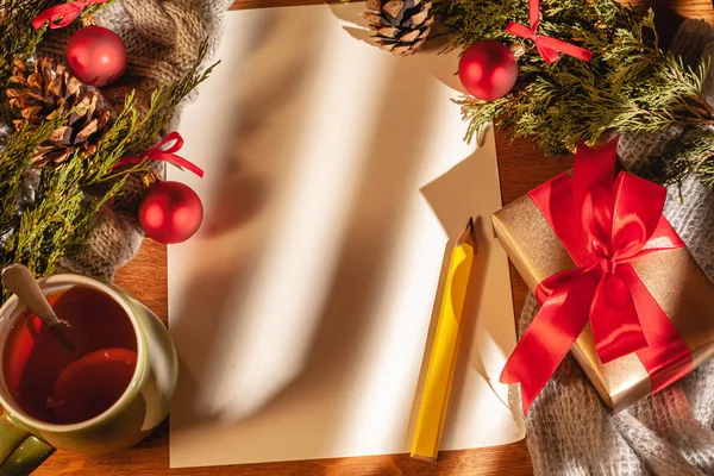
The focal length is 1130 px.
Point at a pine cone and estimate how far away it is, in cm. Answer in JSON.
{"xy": [55, 104], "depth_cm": 65.3}
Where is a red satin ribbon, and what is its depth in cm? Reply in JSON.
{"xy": [601, 275], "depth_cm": 63.1}
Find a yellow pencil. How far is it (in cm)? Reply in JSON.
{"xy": [443, 352], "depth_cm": 66.3}
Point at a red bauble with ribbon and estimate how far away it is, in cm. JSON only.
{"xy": [169, 196], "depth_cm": 66.7}
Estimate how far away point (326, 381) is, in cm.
67.2
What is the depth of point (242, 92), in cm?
71.7
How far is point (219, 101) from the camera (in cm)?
71.5
